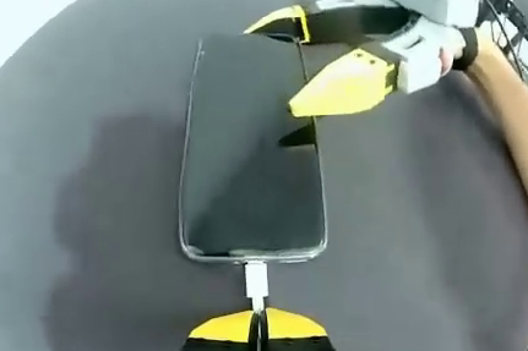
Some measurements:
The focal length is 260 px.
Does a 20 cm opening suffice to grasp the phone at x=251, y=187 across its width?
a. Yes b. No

a. Yes

